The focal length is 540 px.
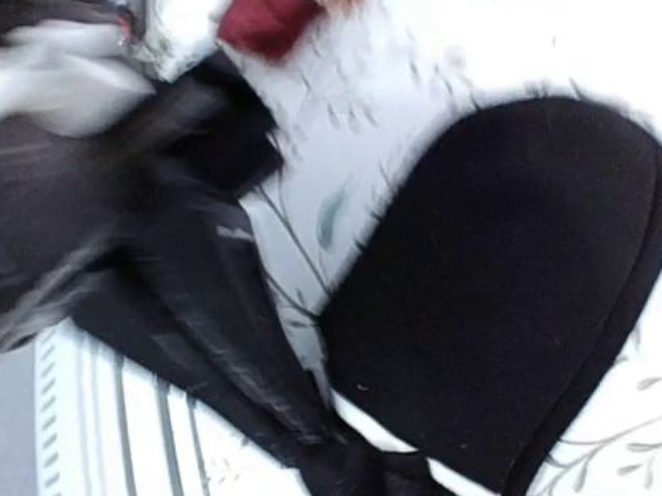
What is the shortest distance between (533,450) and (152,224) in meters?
0.11

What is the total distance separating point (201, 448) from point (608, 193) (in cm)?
16.4

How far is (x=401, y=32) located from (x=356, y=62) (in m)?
0.02

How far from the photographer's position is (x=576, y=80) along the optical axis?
0.16 m

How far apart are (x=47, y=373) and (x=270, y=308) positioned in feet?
0.70

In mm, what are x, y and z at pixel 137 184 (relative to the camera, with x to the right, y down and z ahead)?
(-45, -15, 121)

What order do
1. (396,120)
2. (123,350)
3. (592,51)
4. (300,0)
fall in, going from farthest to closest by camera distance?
(300,0), (396,120), (592,51), (123,350)

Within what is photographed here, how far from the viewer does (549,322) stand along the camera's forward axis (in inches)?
5.23

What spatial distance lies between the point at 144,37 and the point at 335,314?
0.35 m

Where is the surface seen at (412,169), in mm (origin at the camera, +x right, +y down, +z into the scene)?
(28, -27, 185)

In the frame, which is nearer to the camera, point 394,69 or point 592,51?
point 592,51

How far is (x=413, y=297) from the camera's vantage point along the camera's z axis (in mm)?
161

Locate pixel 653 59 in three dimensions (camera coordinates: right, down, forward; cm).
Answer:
(10.4, -6.4, 14.9)

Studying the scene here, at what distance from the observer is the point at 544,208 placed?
0.484 feet

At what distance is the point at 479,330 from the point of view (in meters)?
0.14

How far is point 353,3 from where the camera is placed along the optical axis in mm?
256

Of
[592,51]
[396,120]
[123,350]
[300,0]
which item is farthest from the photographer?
[300,0]

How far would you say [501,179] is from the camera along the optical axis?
0.16 m

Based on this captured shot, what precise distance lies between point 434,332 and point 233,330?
0.189ft

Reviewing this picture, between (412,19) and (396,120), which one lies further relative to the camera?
(412,19)

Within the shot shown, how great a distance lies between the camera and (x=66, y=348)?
0.908 feet

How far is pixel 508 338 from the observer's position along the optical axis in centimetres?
13.8
